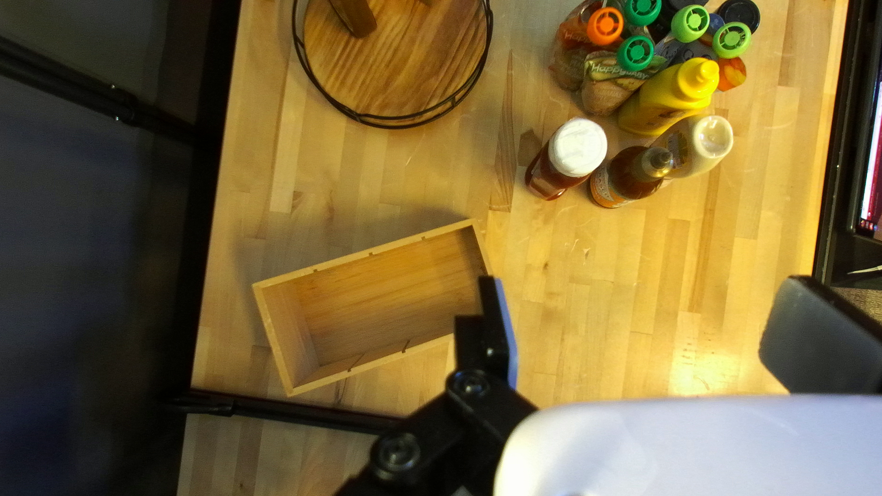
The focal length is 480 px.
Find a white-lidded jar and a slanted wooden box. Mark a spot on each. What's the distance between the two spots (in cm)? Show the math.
White-lidded jar: pixel (571, 155), depth ≈ 46.5 cm
Slanted wooden box: pixel (356, 310), depth ≈ 61.4 cm
Gap in the image plane ≈ 28.5 cm
Depth gap = 61.4 - 46.5 = 14.9 cm
Straight-line distance = sqrt(gap in the image plane^2 + depth gap^2) = sqrt(28.5^2 + 14.9^2) = 32.2 cm
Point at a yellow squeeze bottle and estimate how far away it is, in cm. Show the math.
Pixel: (672, 97)
Opposite edges: (656, 74), (681, 118)
Apparent span = sqrt((681 - 656)^2 + (118 - 74)^2) = 51 px
Real span ≈ 5.6 cm
Distance = focal length * real span / apparent span = 480 * 5.6 / 51 = 52.7 cm
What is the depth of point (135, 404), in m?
0.741
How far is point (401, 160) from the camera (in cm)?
62.1
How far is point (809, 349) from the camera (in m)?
0.132
